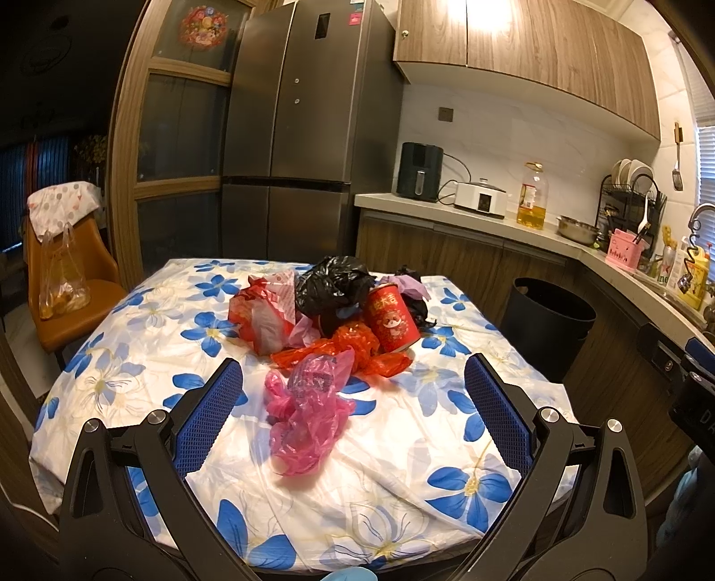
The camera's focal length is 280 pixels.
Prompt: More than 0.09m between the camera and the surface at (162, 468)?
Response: No.

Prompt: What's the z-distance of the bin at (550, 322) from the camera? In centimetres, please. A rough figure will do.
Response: The camera is 41cm from the bin at (550, 322).

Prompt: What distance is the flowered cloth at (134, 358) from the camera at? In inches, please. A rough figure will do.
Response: Approximately 10in.

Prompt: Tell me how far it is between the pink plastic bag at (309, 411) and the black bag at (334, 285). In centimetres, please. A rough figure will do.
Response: 17cm or so.

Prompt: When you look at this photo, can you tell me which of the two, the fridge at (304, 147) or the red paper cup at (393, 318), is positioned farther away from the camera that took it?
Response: The fridge is deeper.

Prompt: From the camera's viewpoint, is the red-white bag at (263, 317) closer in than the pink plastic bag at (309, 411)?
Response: No.

